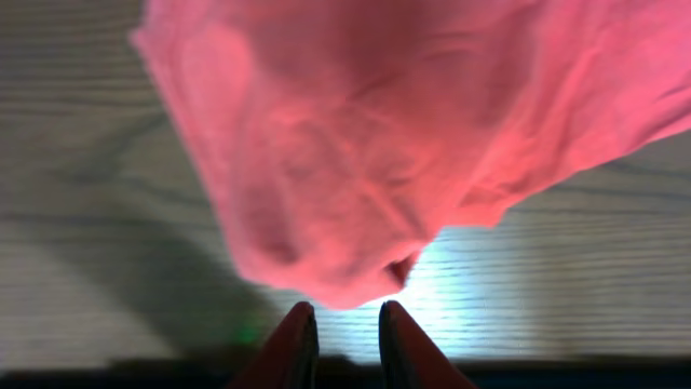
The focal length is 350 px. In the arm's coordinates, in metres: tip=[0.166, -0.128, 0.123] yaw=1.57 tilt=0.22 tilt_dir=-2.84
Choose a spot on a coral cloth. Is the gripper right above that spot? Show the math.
Coral cloth: pixel (380, 117)
Where the gripper would land: (360, 206)
Error right in the picture ≈ 0.011 m
Error up in the picture ≈ 0.050 m
Picture right, in the arm's axes = (cos(yaw), sin(yaw)) = (cos(1.57), sin(1.57)) = (0.001, 1.000)
Picture up, in the arm's axes = (-sin(yaw), cos(yaw)) = (-1.000, 0.001)
Move = error right × picture right + error up × picture up = 0.011 × (0.001, 1.000) + 0.050 × (-1.000, 0.001) = (-0.050, 0.011) m
Goal = tip + move = (0.166, -0.128) + (-0.050, 0.011) = (0.116, -0.117) m
Distance to move = √((-0.050)² + 0.011²) = 0.051 m
Lined up (within 0.02 m)? 0.051 ≥ 0.02, so no
